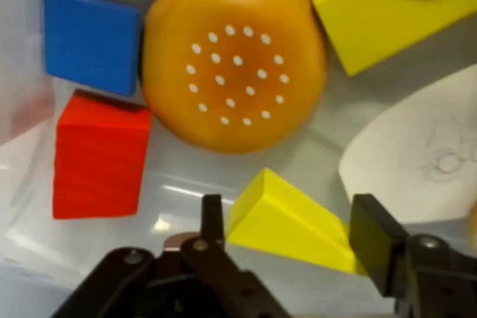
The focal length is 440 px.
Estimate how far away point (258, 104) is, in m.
0.162
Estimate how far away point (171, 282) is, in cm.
11.5
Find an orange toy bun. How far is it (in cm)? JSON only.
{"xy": [235, 57], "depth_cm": 15.4}
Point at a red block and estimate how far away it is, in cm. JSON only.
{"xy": [101, 159], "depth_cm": 17.7}
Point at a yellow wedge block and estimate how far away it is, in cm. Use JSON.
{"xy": [292, 223], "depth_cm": 16.0}
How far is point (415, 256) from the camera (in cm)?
11.6
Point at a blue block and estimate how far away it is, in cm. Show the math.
Position in the image: (92, 42)
Endpoints: (44, 41), (140, 49)
Apparent span = √((140 − 44)² + (49 − 41)²) = 96 px
Physical span ≈ 3.8 cm
Depth = focal length × physical span / apparent span = 440 × 3.8 / 96 = 17.4 cm
